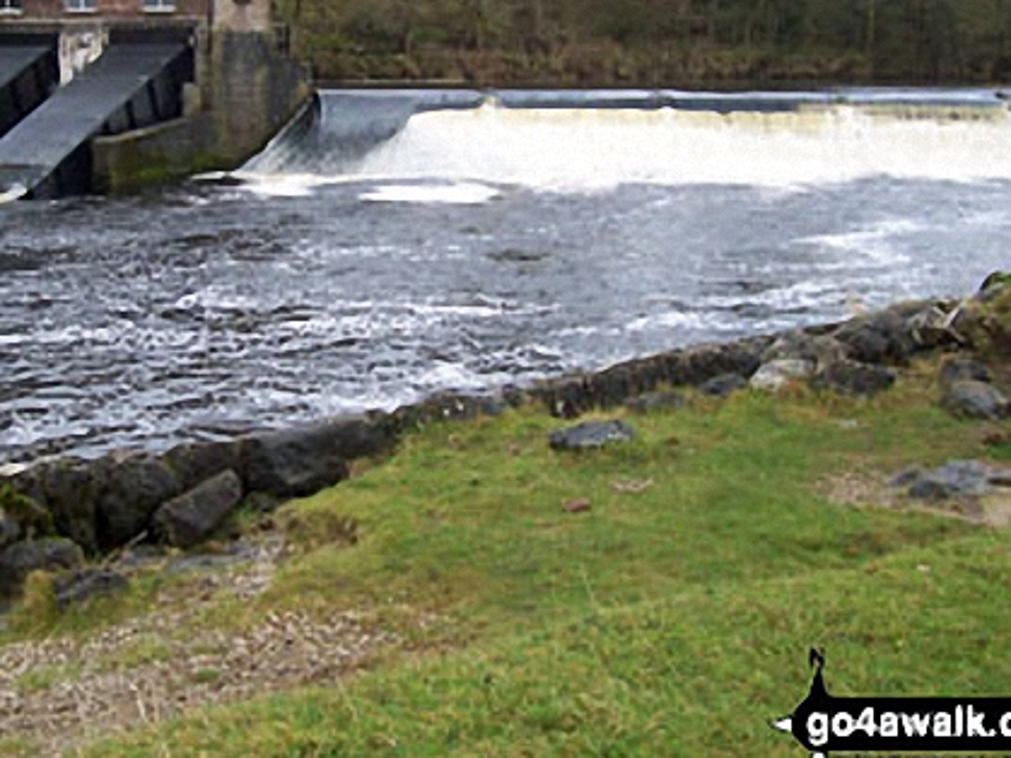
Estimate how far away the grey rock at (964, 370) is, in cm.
932.8
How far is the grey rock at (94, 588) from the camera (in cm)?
658.2
